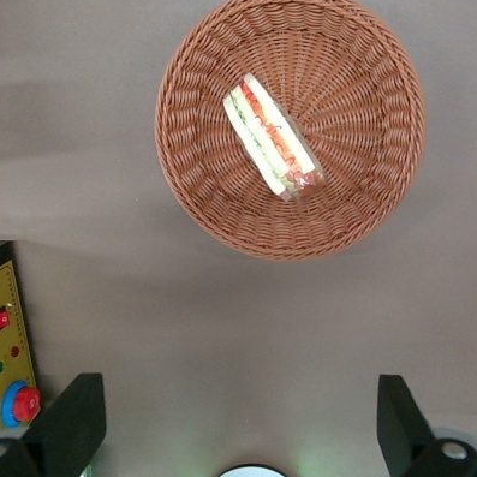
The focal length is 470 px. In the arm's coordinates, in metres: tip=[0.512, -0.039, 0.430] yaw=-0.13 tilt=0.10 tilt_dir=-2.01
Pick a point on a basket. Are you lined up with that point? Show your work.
Basket: pixel (326, 57)
Going straight down, the gripper lands at: (278, 184)
Offset right in the picture ≈ 0.055 m
Offset up in the picture ≈ 0.146 m
Picture right, in the arm's axes = (cos(yaw), sin(yaw)) = (cos(-0.13), sin(-0.13)) = (0.992, -0.130)
Picture up, in the arm's axes = (-sin(yaw), cos(yaw)) = (0.130, 0.992)
Move = offset right × picture right + offset up × picture up = 0.055 × (0.992, -0.130) + 0.146 × (0.130, 0.992) = (0.074, 0.138) m
New position = tip + move = (0.512, -0.039) + (0.074, 0.138) = (0.586, 0.099) m
Length of the move = √(0.074² + 0.138²) = 0.157 m
Lined up (within 0.02 m)? 0.157 ≥ 0.02, so no
